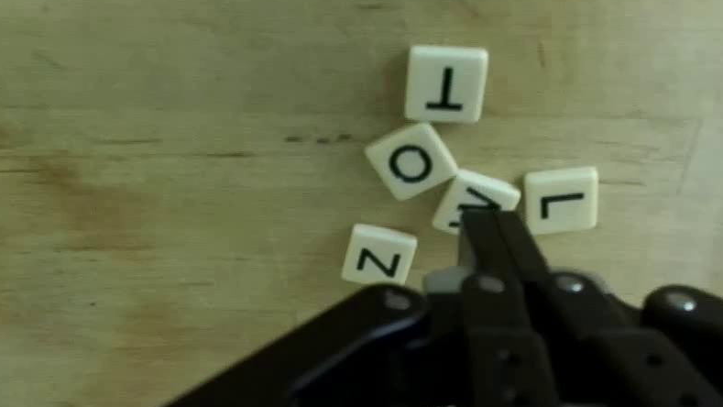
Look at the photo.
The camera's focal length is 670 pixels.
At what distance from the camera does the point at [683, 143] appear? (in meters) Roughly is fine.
0.17 m
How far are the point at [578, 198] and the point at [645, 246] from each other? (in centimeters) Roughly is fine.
3 cm
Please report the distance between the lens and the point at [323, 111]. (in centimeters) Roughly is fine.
17 cm
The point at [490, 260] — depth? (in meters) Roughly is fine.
0.14 m
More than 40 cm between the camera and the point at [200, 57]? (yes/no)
No
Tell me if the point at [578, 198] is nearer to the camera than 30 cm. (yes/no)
Yes
